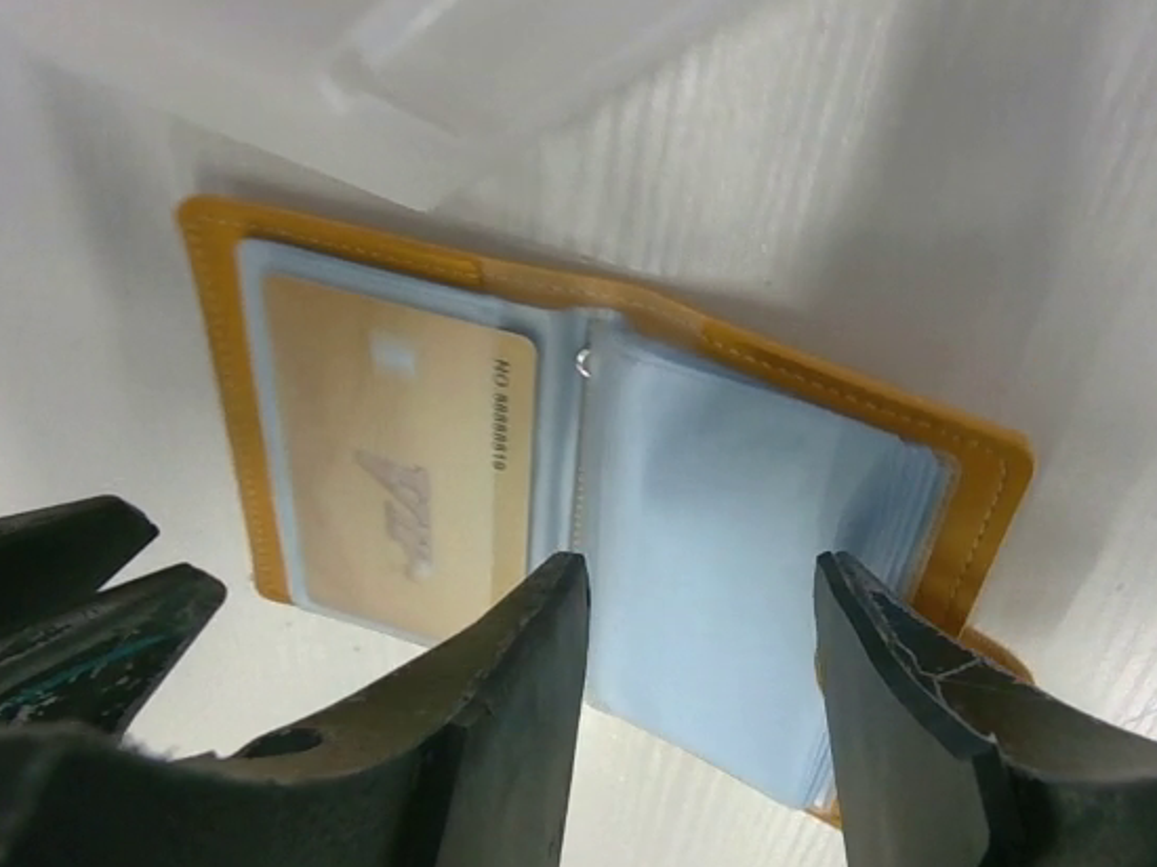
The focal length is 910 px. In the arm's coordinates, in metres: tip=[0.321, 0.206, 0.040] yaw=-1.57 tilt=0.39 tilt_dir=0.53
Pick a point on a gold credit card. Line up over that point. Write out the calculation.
Gold credit card: at (400, 379)
Going straight down, the gripper lands at: (722, 500)
Gap right in the image ≈ -0.062 m
Gap up in the image ≈ 0.017 m
Image right, in the arm's axes = (cos(yaw), sin(yaw)) = (cos(-1.57), sin(-1.57)) = (0.001, -1.000)
Image up, in the arm's axes = (-sin(yaw), cos(yaw)) = (1.000, 0.001)
Move = gap right · image right + gap up · image up = -0.062 · (0.001, -1.000) + 0.017 · (1.000, 0.001) = (0.017, 0.062) m
Target = tip + move = (0.321, 0.206) + (0.017, 0.062) = (0.338, 0.268) m
Length of the move = √(0.017² + 0.062²) = 0.064 m
Already lined up (within 0.02 m)? 0.064 ≥ 0.02, so no
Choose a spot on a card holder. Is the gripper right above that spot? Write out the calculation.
Card holder: at (493, 411)
Going straight down, the gripper lands at: (722, 500)
Gap right in the image ≈ -0.044 m
Gap up in the image ≈ 0.013 m
Image right, in the arm's axes = (cos(yaw), sin(yaw)) = (cos(-1.57), sin(-1.57)) = (0.001, -1.000)
Image up, in the arm's axes = (-sin(yaw), cos(yaw)) = (1.000, 0.001)
Move = gap right · image right + gap up · image up = -0.044 · (0.001, -1.000) + 0.013 · (1.000, 0.001) = (0.013, 0.044) m
Target = tip + move = (0.321, 0.206) + (0.013, 0.044) = (0.334, 0.250) m
Length of the move = √(0.013² + 0.044²) = 0.046 m
Lined up (within 0.02 m)? 0.046 ≥ 0.02, so no
